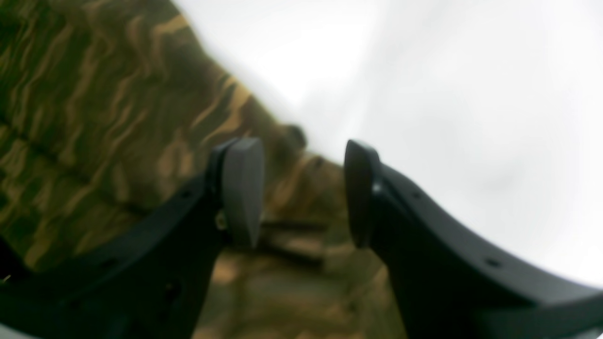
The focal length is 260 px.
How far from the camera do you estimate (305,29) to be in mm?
214

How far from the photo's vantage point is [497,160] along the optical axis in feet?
0.629

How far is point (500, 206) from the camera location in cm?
18.9

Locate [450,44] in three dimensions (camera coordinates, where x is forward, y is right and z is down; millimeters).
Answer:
(198, 114, -97)

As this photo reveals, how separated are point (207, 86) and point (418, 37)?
171 mm

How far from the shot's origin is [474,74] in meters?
0.196

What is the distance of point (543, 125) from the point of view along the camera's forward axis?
0.613 ft

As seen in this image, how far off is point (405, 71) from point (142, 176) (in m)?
0.217

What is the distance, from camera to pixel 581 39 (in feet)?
0.602

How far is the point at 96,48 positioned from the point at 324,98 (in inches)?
7.66

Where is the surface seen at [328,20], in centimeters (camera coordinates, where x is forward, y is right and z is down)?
(21.1, 2.1, -12.3)

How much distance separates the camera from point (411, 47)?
0.202 m

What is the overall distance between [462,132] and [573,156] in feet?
0.251

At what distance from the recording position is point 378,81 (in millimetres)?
206

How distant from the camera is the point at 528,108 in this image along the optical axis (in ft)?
0.620

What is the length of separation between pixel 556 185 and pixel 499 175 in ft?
0.125

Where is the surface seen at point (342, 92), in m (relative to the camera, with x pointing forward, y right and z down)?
(0.209, 0.032, -0.062)

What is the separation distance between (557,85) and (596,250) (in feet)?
0.392
